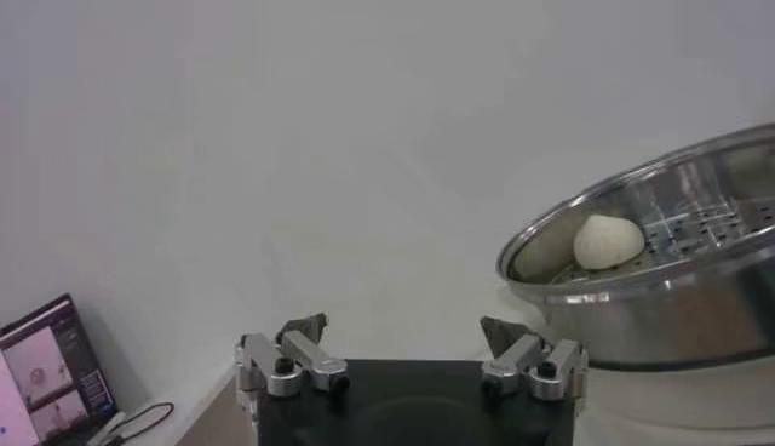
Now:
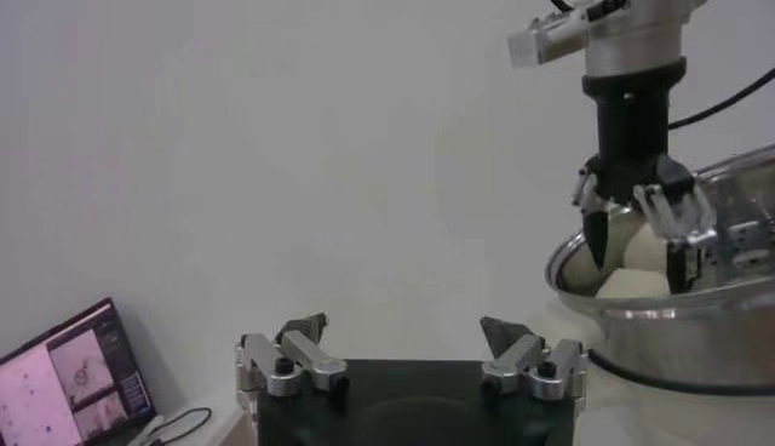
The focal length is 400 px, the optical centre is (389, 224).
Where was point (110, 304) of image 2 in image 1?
[69, 301]
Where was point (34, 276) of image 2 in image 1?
out of view
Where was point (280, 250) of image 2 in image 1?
[245, 244]
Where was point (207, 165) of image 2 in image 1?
[170, 158]
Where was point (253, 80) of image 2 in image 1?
[217, 72]
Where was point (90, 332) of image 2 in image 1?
[47, 330]
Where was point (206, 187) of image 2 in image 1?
[169, 180]
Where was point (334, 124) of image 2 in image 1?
[299, 118]
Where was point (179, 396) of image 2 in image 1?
[142, 393]
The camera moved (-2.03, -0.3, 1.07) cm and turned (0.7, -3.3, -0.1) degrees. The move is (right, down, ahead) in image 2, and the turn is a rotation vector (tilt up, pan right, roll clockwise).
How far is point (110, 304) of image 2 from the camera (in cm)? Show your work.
Same point in image 1: (69, 301)
Lens distortion: small
Corrected for the turn = (69, 301) rotated by (-0.7, 3.3, 0.1) degrees = (104, 302)
Disparity in x = 104 − 110 = -6 px, too small to triangulate
Depth by eye ≈ 76.2 cm
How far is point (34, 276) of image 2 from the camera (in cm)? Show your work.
Same point in image 1: out of view, so can't triangulate
Depth by eye ≈ 80.4 cm
